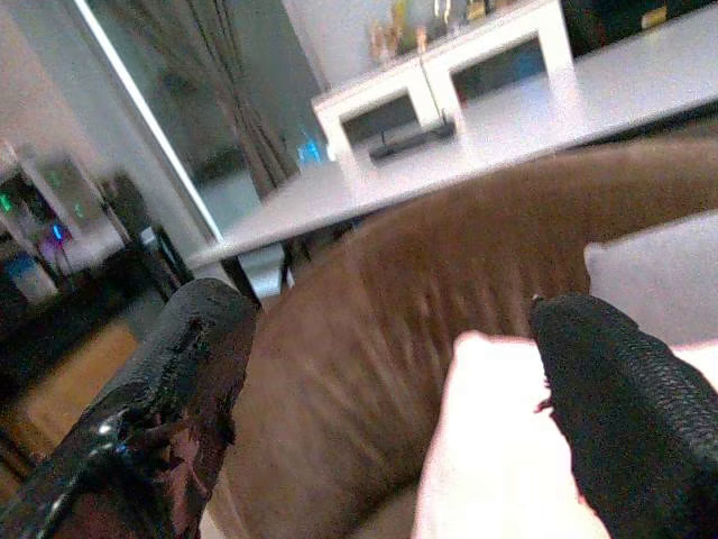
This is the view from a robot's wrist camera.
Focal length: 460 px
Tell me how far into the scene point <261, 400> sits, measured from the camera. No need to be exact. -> Close to 0.62 m.
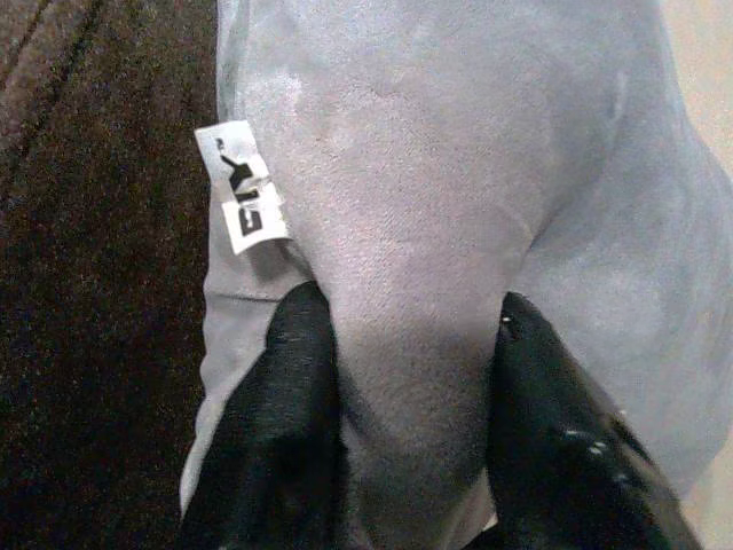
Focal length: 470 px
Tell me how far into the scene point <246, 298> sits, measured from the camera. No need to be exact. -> Close to 0.11 m.
